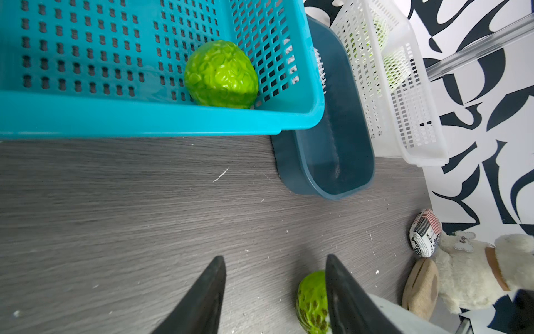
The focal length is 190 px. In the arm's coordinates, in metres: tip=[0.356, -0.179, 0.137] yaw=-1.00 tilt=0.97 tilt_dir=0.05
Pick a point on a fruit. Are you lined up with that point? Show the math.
Fruit: at (219, 75)
Going straight down, the gripper lands at: (203, 248)
Offset right in the image: about -0.021 m, after correcting for the viewing angle (in raw pixels, the point is right of the landing spot)
Offset up in the image: about 0.138 m
Image right, in the arm's axes = (cos(yaw), sin(yaw)) = (cos(-1.00), sin(-1.00)) = (0.540, -0.841)
Image up, in the arm's axes = (-sin(yaw), cos(yaw)) = (0.841, 0.540)
Move = offset right * image right + offset up * image up = -0.021 * (0.540, -0.841) + 0.138 * (0.841, 0.540) = (0.105, 0.092) m
Goal = tip + move = (0.356, -0.179) + (0.105, 0.092) = (0.461, -0.087) m
Length of the move = sqrt(0.105^2 + 0.092^2) = 0.140 m
Lined up (within 0.02 m)? 0.140 >= 0.02, so no
